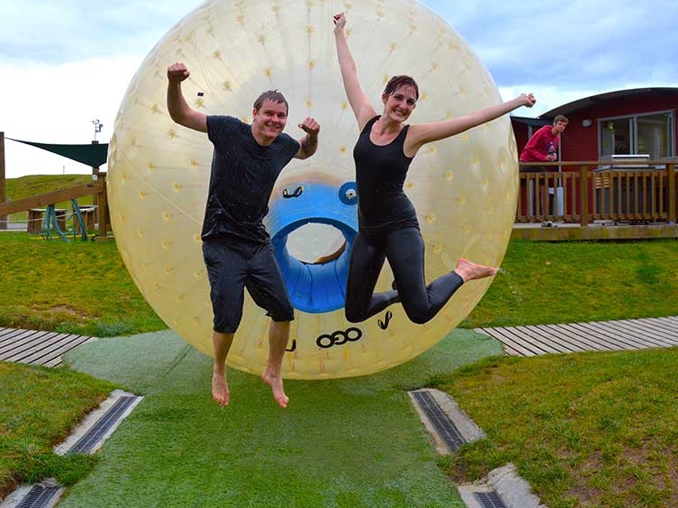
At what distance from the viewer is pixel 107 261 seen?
35.4 ft

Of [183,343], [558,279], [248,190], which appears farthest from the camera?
[558,279]

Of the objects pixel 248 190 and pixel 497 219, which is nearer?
pixel 248 190

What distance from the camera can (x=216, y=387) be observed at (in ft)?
12.9

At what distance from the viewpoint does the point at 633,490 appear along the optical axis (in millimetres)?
3485

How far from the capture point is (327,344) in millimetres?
4273

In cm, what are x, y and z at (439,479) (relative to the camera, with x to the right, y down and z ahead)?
(57, 129, 397)

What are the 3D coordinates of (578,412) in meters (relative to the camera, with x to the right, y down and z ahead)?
(1.50, 0.99, 4.38)

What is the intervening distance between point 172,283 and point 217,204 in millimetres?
894

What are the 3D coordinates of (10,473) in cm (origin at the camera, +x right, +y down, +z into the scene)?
(-181, 121, 374)

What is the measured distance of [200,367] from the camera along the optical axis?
624 cm

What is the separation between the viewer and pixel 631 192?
14.1 metres

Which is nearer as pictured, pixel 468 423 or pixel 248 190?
pixel 248 190

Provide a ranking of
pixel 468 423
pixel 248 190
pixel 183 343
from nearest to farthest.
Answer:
pixel 248 190
pixel 468 423
pixel 183 343

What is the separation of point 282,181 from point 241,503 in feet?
5.71

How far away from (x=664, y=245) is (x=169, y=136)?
1049 cm

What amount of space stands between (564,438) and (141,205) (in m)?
2.86

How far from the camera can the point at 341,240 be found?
5.25m

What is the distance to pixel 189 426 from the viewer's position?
468cm

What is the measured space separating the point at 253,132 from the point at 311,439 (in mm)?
2135

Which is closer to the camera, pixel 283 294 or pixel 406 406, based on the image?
pixel 283 294

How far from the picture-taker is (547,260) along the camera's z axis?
10.9m

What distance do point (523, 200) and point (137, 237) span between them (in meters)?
11.5
